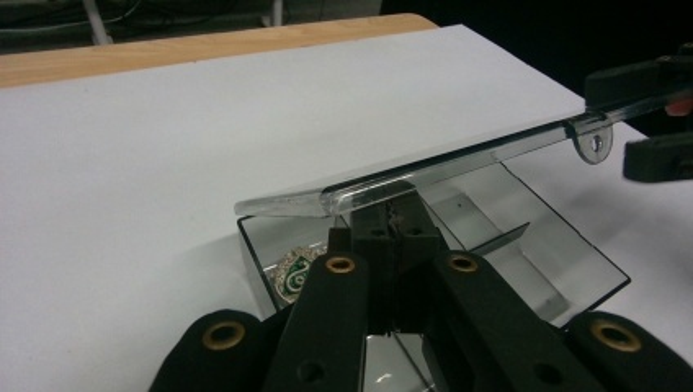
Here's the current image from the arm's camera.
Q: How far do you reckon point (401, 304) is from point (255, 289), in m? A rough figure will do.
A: About 0.14m.
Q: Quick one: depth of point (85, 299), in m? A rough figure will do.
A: About 0.19m.
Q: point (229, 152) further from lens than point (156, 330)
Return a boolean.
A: True
